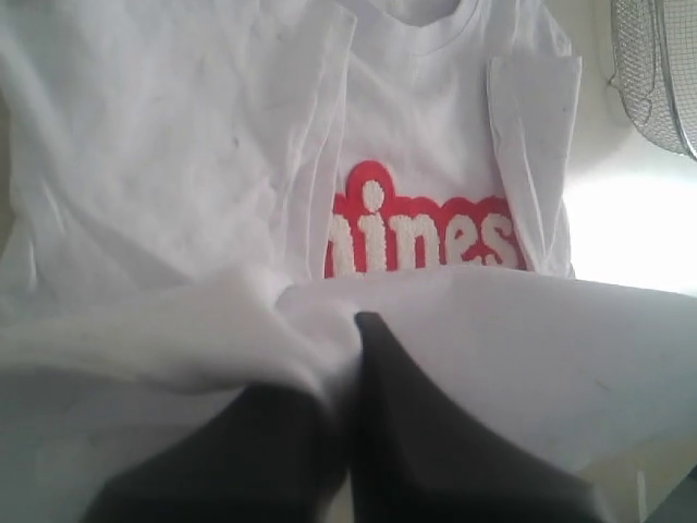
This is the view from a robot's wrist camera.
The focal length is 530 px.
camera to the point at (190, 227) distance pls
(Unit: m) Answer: ~0.223 metres.
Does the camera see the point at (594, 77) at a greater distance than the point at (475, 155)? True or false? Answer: True.
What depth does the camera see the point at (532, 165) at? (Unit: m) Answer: ~0.393 metres.
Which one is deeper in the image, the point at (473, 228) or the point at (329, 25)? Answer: The point at (473, 228).
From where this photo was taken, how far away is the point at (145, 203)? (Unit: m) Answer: ~0.210 metres.
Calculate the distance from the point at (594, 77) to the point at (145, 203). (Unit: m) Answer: ~0.467 metres.
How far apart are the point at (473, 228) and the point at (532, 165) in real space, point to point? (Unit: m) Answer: ~0.073 metres.
